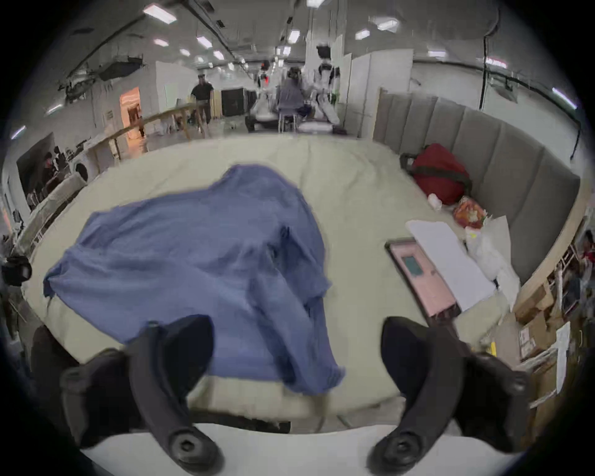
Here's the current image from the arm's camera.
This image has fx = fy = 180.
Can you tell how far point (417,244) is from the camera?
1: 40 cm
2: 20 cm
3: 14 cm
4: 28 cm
4: 28 cm
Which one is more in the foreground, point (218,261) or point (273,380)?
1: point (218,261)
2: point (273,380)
2: point (273,380)
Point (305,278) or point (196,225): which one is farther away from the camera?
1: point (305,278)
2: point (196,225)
2: point (196,225)
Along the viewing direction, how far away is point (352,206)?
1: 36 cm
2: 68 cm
1: 36 cm
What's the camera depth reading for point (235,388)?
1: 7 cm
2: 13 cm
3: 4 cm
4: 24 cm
2: 13 cm
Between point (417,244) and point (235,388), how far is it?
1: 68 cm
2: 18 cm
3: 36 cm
3: 36 cm
